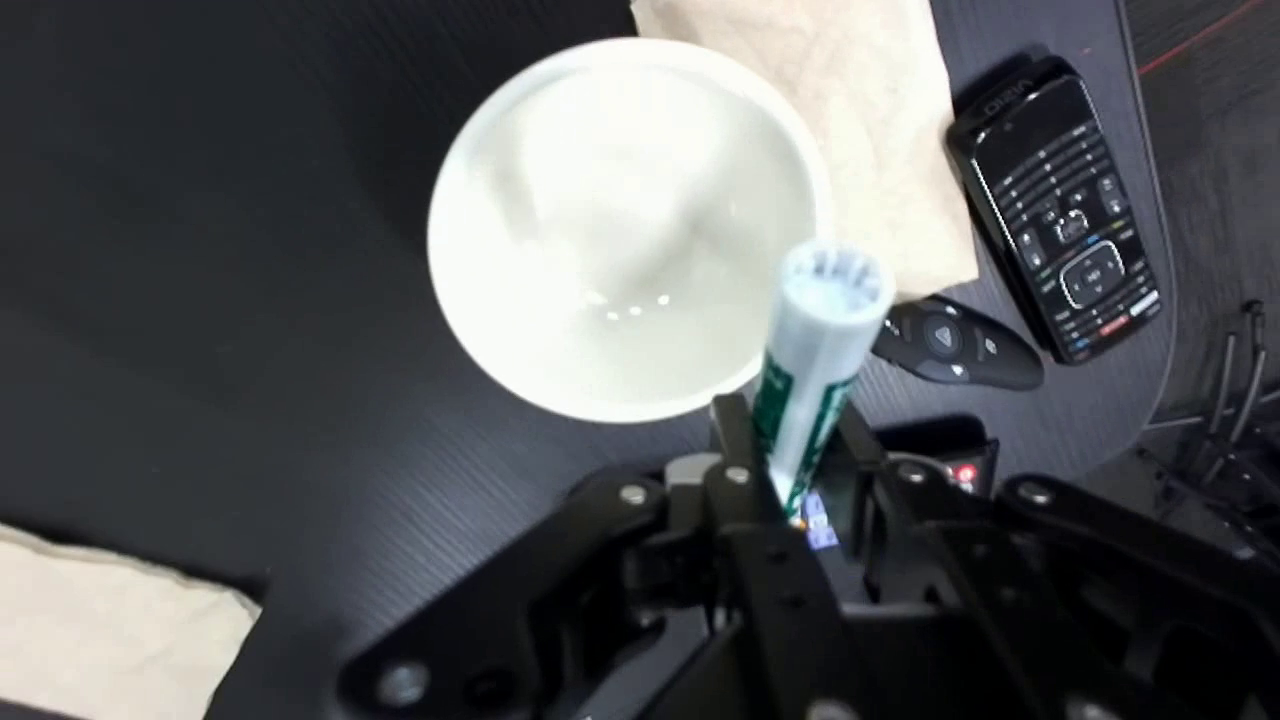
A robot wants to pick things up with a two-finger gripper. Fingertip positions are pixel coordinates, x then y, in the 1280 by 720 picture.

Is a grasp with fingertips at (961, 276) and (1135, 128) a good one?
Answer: Yes

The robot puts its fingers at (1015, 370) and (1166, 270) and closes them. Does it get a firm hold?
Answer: No

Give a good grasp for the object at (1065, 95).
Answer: [[974, 275], [1133, 170]]

